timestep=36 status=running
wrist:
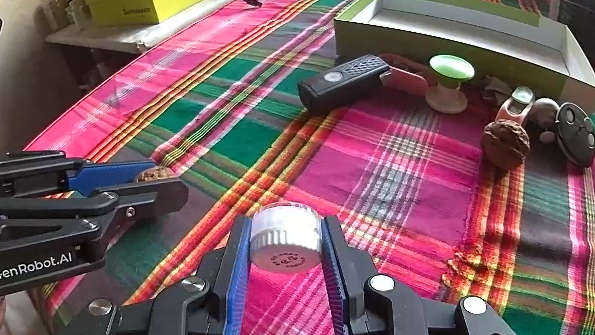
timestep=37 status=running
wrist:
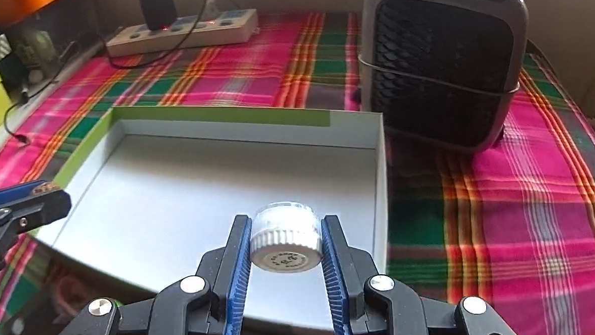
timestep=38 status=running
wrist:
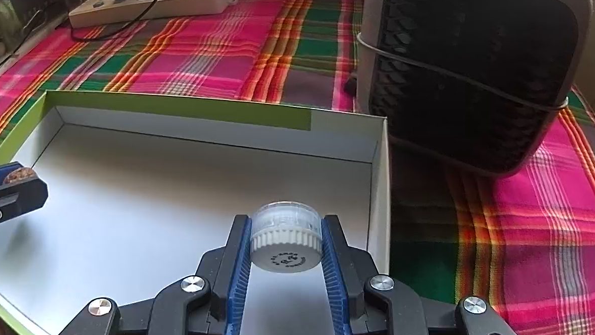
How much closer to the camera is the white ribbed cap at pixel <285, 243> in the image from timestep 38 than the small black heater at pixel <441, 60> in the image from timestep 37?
3.0 in
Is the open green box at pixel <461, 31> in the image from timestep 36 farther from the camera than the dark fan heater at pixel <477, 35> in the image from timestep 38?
yes
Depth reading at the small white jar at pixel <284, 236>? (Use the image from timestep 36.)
roughly 4.0 in
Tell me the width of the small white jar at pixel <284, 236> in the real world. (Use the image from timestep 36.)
roughly 1.0 in
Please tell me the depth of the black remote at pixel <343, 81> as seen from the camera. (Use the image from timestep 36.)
roughly 8.0 in
